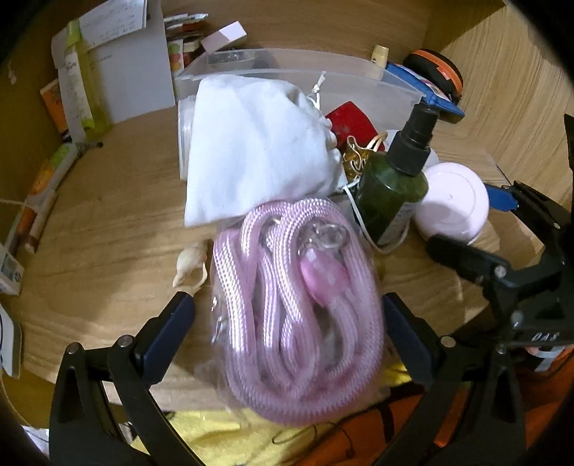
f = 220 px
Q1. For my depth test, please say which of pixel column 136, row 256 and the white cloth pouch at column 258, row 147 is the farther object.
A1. Pixel column 136, row 256.

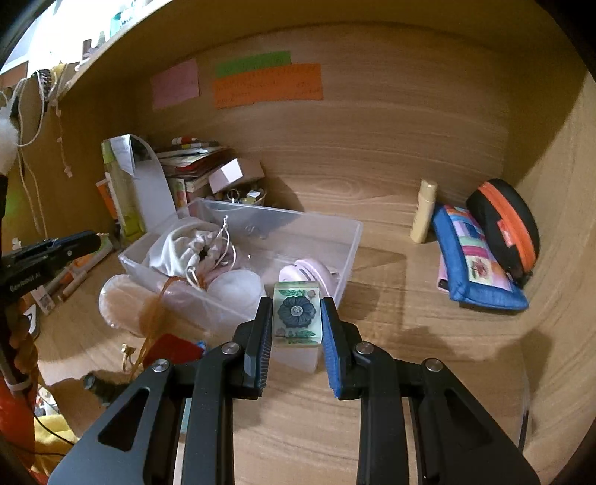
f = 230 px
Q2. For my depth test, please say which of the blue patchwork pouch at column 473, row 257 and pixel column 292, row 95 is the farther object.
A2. Pixel column 292, row 95.

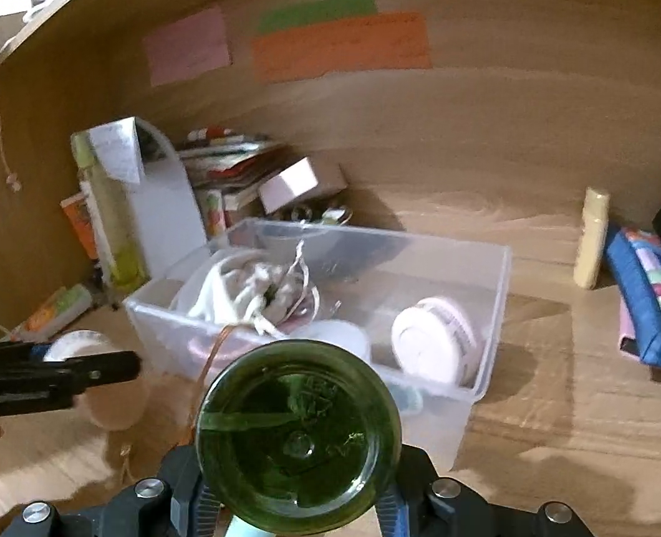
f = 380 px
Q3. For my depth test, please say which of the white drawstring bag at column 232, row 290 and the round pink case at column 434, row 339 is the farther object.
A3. The white drawstring bag.

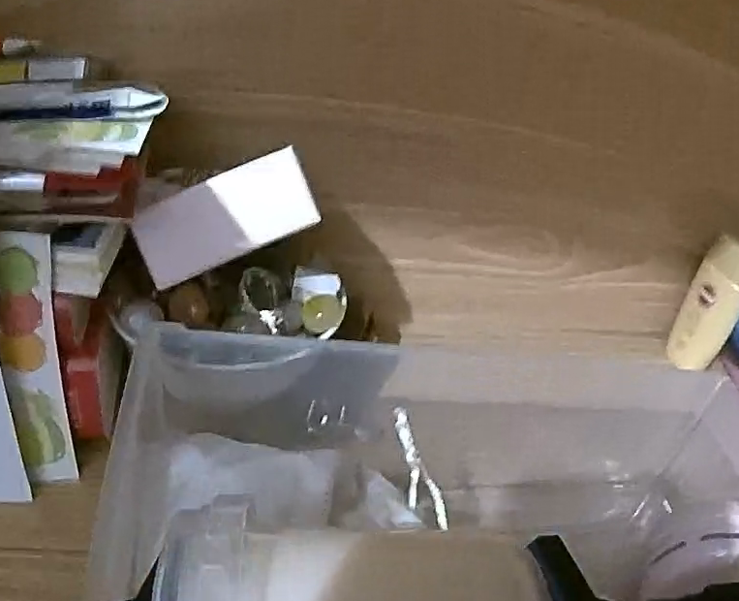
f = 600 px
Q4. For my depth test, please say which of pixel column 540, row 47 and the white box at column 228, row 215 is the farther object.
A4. Pixel column 540, row 47.

